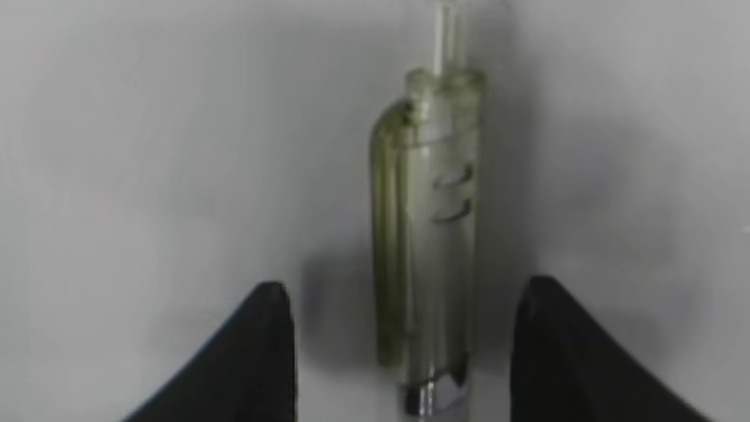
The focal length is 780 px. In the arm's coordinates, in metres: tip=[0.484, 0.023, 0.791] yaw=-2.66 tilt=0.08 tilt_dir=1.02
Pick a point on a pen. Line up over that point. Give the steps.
Pen: pixel (429, 263)
Going straight down, the gripper lands at: (397, 302)
Gap right in the picture ≈ 0.004 m
Gap up in the picture ≈ 0.012 m
Picture right, in the arm's axes = (cos(yaw), sin(yaw)) = (cos(-2.66), sin(-2.66)) = (-0.886, -0.463)
Picture up, in the arm's axes = (-sin(yaw), cos(yaw)) = (0.463, -0.886)
Move = gap right × picture right + gap up × picture up = 0.004 × (-0.886, -0.463) + 0.012 × (0.463, -0.886) = (0.002, -0.012) m
Goal = tip + move = (0.484, 0.023) + (0.002, -0.012) = (0.486, 0.011) m
Length of the move = √(0.002² + (-0.012)²) = 0.012 m
Lined up already (within 0.02 m)? 0.012 < 0.02, so yes
